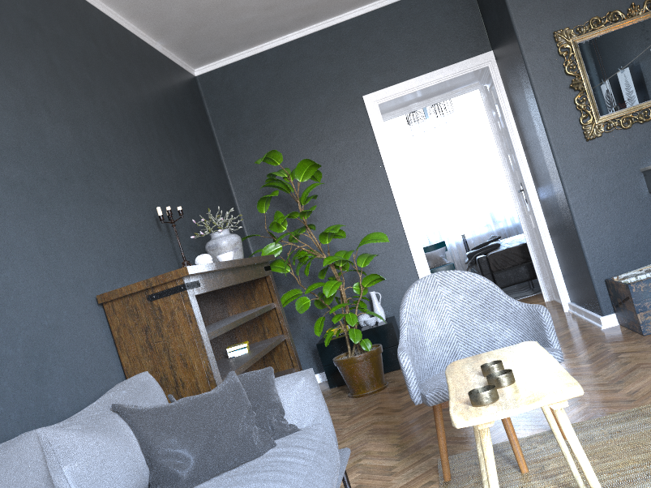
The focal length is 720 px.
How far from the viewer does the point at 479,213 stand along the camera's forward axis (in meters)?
10.7

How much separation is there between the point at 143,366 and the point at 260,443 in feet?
3.15

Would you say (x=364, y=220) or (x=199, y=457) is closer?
(x=199, y=457)

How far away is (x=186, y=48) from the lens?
588cm

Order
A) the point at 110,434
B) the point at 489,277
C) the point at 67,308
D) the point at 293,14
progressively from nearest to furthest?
the point at 110,434 → the point at 67,308 → the point at 293,14 → the point at 489,277

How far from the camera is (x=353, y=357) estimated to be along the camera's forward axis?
5.09 m

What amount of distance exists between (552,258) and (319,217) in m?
2.01

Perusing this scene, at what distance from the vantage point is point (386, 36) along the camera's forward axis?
6.27 meters

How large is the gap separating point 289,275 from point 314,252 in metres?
1.07

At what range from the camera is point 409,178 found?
10.7 metres

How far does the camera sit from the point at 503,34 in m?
5.47

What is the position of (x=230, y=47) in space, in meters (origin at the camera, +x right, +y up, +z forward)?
(-0.81, 1.67, 6.20)

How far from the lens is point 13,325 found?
2.57 metres

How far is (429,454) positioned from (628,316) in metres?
1.98

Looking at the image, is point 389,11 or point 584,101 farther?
point 389,11

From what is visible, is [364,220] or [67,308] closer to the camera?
[67,308]

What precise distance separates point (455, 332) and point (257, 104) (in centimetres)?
384

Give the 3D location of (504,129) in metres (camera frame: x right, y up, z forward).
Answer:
(1.69, 1.08, 6.89)

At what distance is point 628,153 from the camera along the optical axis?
493 centimetres

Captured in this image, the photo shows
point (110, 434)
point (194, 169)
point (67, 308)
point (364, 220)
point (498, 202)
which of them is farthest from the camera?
point (498, 202)

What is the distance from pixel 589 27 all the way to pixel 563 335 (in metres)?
2.12

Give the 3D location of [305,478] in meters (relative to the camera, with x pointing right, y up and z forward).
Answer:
(-0.06, -0.75, 2.26)

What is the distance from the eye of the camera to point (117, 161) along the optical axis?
404 cm
